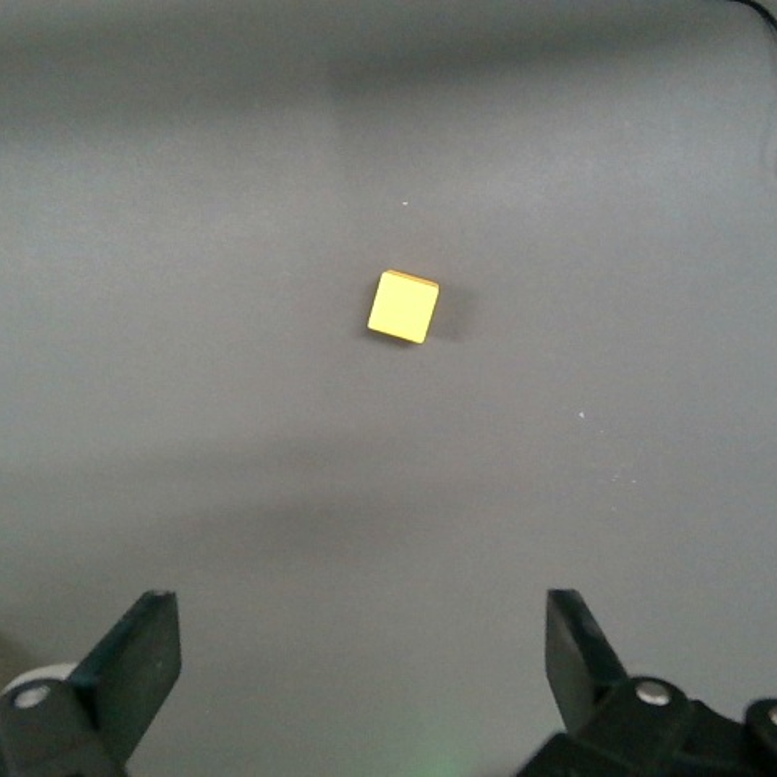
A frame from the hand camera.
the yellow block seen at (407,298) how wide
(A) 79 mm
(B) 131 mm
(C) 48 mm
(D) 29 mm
C
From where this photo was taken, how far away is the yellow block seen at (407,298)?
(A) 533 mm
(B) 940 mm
A
